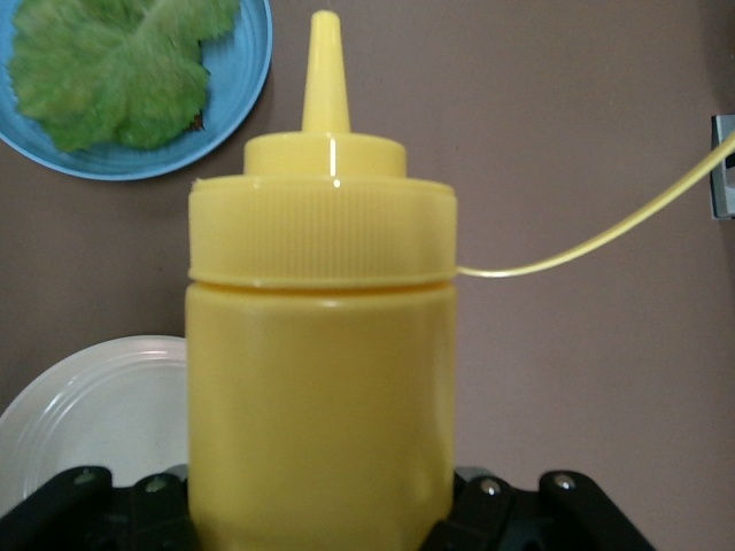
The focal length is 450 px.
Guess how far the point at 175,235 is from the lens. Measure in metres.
approx. 0.302 m
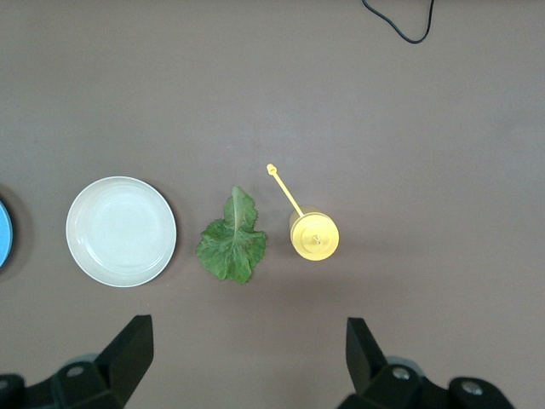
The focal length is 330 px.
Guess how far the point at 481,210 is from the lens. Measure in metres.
approx. 0.586 m
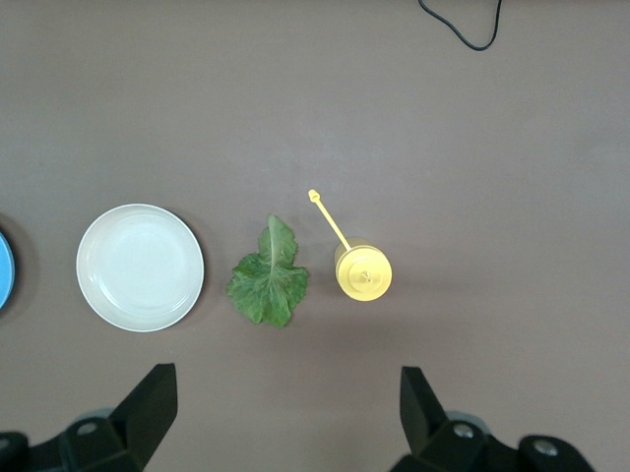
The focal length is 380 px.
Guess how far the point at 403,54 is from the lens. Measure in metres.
approx. 0.570 m
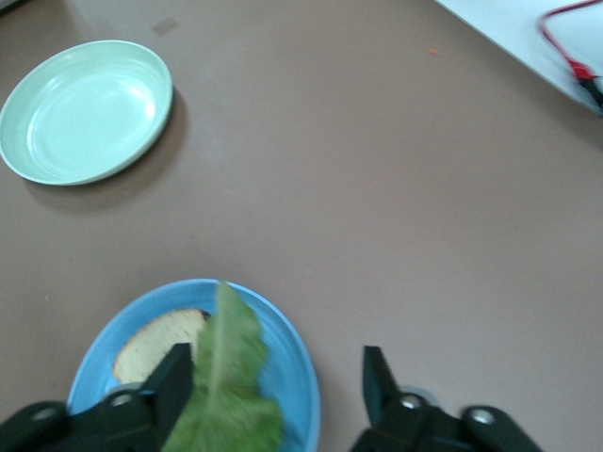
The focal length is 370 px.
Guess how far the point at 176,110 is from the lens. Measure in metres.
approx. 0.419 m
